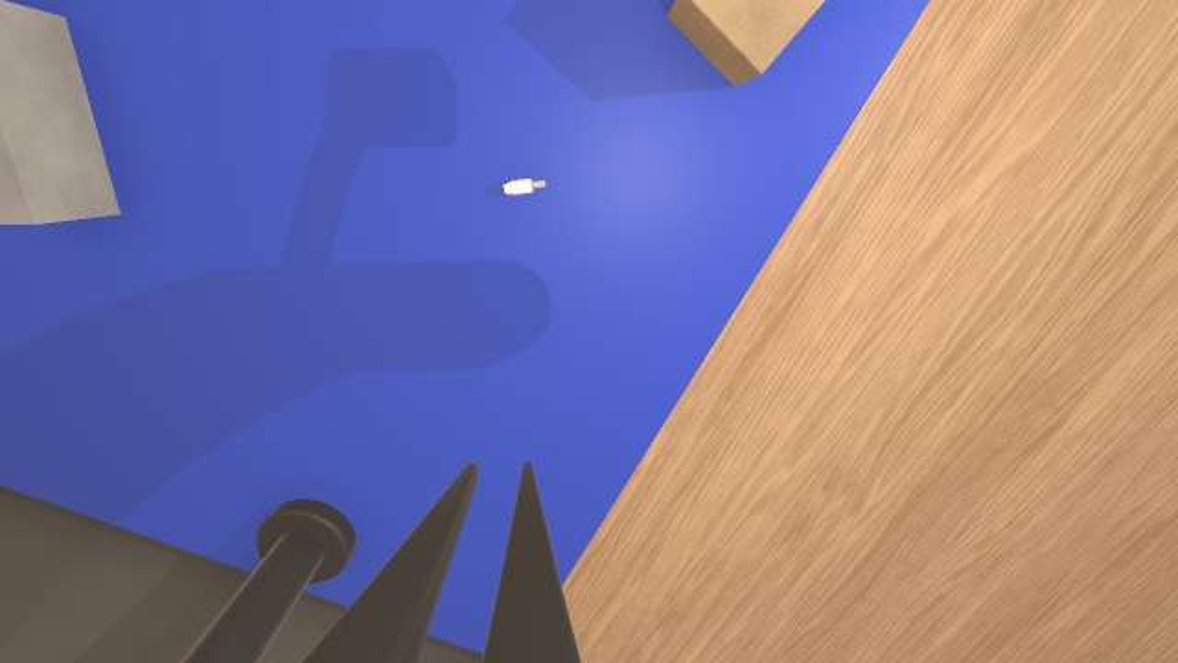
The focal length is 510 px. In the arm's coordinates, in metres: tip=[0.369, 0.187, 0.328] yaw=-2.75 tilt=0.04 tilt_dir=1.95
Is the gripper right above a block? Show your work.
Block: pixel (46, 126)
Going straight down, the gripper lands at: (553, 263)
Offset right in the picture ≈ -0.347 m
Offset up in the picture ≈ 0.114 m
Picture right, in the arm's axes = (cos(yaw), sin(yaw)) = (cos(-2.75), sin(-2.75)) = (-0.924, -0.382)
Picture up, in the arm's axes = (-sin(yaw), cos(yaw)) = (0.382, -0.924)
Move = offset right × picture right + offset up × picture up = -0.347 × (-0.924, -0.382) + 0.114 × (0.382, -0.924) = (0.364, 0.027) m
New position = tip + move = (0.369, 0.187) + (0.364, 0.027) = (0.733, 0.214) m
Distance to move = √(0.364² + 0.027²) = 0.365 m
Lined up (within 0.02 m)? 0.365 ≥ 0.02, so no
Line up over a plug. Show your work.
Plug: pixel (523, 186)
Going straight down, the gripper lands at: (553, 263)
Offset right in the picture ≈ -0.020 m
Offset up in the picture ≈ 0.064 m
Picture right, in the arm's axes = (cos(yaw), sin(yaw)) = (cos(-2.75), sin(-2.75)) = (-0.924, -0.382)
Picture up, in the arm's axes = (-sin(yaw), cos(yaw)) = (0.382, -0.924)
Move = offset right × picture right + offset up × picture up = -0.020 × (-0.924, -0.382) + 0.064 × (0.382, -0.924) = (0.043, -0.051) m
New position = tip + move = (0.369, 0.187) + (0.043, -0.051) = (0.412, 0.136) m
Distance to move = √(0.043² + (-0.051)²) = 0.067 m
Lined up before moving (within 0.02 m)? 0.067 ≥ 0.02, so no
